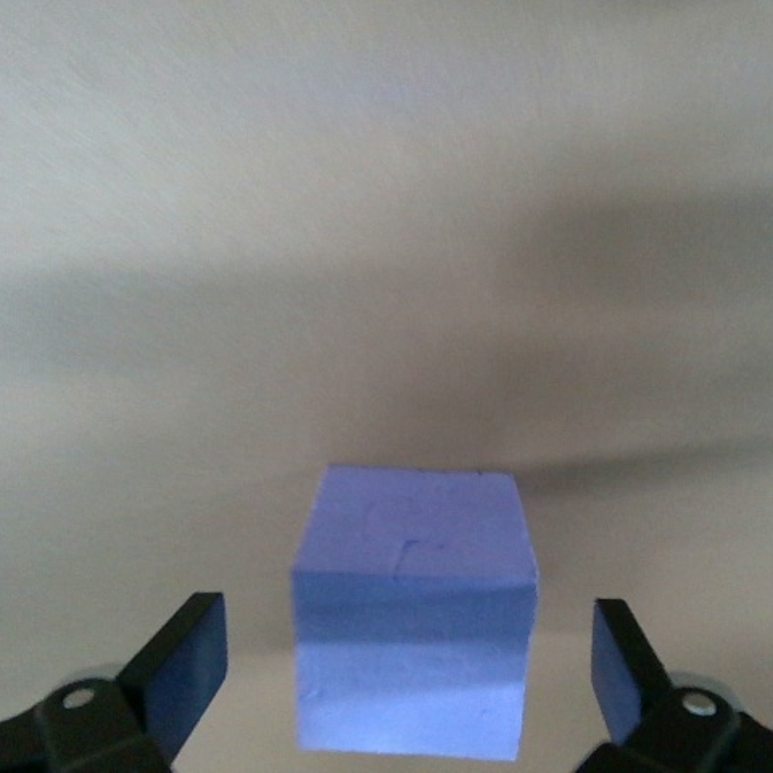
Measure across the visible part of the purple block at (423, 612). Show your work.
Physical size ≈ 5.6 cm
Edges: (293, 605), (533, 618)
Apparent size = sqrt((533 - 293)^2 + (618 - 605)^2) = 240 px
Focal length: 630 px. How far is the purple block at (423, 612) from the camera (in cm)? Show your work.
Distance from the camera = focal length * physical size / apparent size = 630 * 5.6 / 240 = 14.7 cm
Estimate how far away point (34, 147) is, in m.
0.168
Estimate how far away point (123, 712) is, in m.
0.100
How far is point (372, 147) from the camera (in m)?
0.170
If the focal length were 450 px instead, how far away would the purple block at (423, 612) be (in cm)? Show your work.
Distance from the camera = focal length * physical size / apparent size = 450 * 5.6 / 240 = 10.5 cm
